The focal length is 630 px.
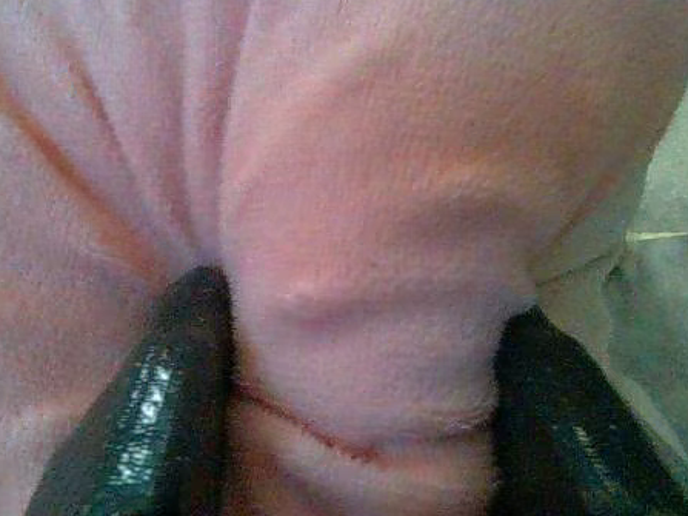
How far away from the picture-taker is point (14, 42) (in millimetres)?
102

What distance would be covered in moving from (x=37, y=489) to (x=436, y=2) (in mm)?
70

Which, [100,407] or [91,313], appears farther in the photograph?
[91,313]

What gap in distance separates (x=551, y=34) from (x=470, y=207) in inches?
0.89

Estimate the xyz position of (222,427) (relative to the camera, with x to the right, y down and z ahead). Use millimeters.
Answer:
(-15, 21, 77)

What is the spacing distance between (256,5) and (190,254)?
3.9 cm

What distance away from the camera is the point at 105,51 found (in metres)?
0.099

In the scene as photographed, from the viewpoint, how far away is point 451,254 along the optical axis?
0.239 feet

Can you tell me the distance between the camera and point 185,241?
10.0cm

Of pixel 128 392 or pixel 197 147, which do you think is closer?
pixel 128 392

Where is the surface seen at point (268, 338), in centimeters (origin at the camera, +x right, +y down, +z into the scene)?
(-1.0, 1.1, 8.2)

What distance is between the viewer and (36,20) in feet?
0.332

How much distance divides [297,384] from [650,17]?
6.2cm

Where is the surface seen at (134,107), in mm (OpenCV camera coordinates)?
(-33, -24, 98)

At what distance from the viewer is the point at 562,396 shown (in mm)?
70

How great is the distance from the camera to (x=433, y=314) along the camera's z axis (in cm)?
7.4

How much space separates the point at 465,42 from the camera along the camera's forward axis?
0.074m

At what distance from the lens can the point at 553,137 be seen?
0.251 feet

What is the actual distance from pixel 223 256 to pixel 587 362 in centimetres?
5.2
